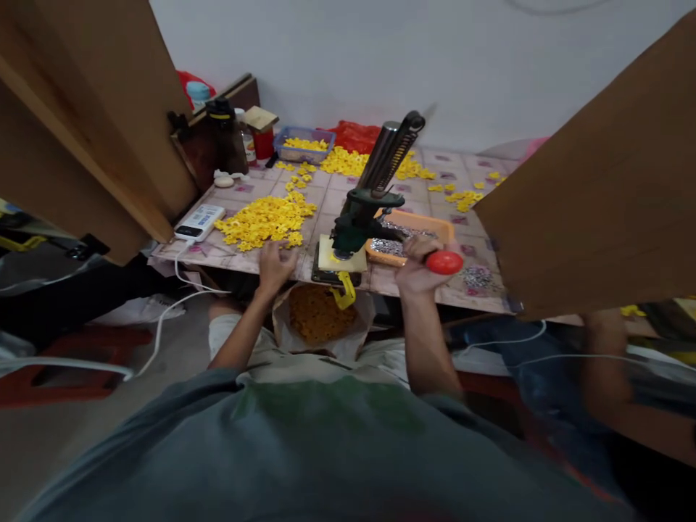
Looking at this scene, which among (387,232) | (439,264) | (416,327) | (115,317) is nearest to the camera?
(439,264)

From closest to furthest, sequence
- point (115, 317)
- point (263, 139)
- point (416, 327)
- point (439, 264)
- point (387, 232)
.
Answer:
point (439, 264)
point (416, 327)
point (387, 232)
point (263, 139)
point (115, 317)

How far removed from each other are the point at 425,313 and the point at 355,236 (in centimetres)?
19.1

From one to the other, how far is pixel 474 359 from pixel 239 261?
0.996m

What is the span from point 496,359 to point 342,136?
1243 mm

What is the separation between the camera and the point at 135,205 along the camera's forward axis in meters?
0.386

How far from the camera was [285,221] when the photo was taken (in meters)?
0.591

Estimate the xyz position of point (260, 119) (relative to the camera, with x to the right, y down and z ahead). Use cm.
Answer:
(-27.1, -58.6, 66.0)

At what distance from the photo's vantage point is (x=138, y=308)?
34.16 inches

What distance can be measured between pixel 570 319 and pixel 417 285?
53.2cm

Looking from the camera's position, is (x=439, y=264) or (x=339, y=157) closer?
(x=439, y=264)

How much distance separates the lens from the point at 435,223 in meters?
0.674

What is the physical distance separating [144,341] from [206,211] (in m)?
0.990

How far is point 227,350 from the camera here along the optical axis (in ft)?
1.260

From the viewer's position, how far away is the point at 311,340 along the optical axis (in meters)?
0.880

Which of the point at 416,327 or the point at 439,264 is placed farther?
the point at 416,327

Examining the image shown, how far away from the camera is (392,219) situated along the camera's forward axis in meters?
0.672

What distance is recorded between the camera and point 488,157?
1.077m

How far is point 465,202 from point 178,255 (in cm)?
88.9

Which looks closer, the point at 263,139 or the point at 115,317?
the point at 263,139

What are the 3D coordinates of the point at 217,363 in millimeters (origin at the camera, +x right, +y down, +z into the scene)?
(-235, 245, 378)

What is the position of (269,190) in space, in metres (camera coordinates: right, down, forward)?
(-0.254, -0.304, 0.691)

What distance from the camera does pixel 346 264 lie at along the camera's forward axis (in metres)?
0.510
